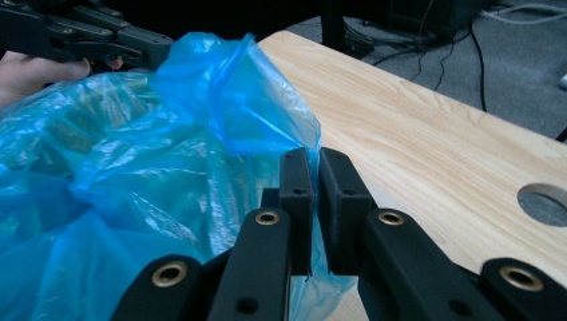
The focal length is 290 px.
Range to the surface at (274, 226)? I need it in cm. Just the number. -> 6.8
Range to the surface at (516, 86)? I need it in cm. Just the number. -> 119.5
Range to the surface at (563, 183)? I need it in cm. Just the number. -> 29.4
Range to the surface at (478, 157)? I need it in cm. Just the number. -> 33.4
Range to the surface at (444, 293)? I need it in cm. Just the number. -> 4.9
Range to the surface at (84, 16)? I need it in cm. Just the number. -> 23.1
